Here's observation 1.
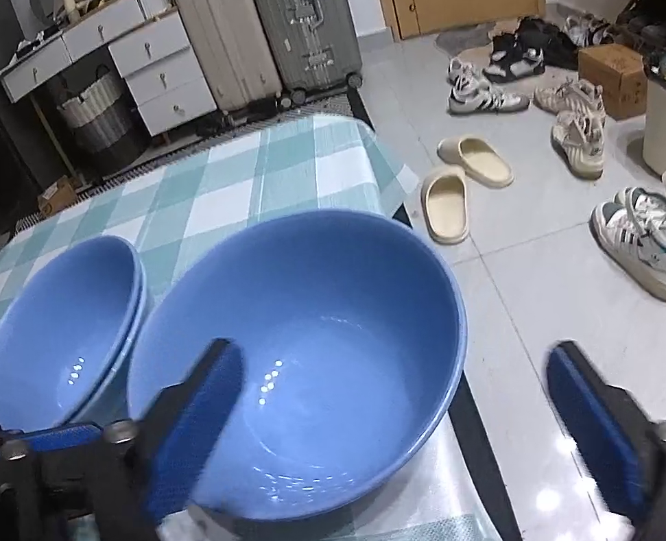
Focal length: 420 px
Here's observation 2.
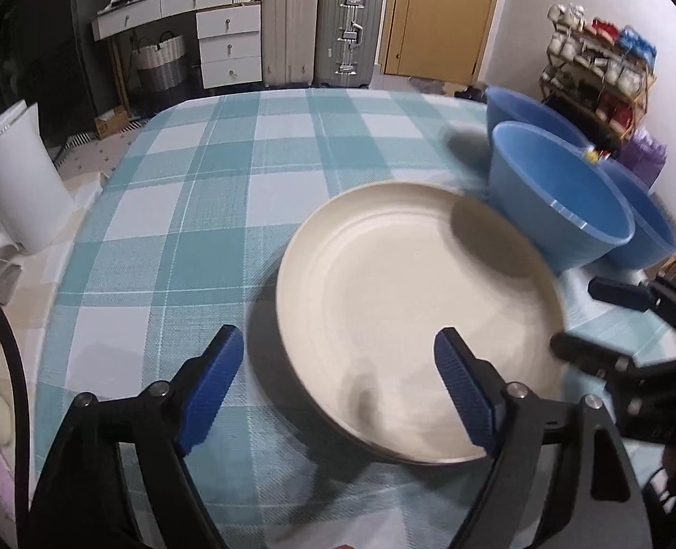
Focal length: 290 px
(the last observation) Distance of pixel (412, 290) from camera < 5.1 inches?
no

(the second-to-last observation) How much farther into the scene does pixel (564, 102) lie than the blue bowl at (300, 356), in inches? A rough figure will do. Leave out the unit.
40

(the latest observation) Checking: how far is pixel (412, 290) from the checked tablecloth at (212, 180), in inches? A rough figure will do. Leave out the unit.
11

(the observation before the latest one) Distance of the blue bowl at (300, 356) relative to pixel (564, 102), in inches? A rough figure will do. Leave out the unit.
60

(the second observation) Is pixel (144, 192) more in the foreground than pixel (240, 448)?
no

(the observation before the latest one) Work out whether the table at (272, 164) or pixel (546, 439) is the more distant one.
pixel (546, 439)

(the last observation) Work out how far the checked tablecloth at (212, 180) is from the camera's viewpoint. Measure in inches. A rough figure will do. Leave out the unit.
13

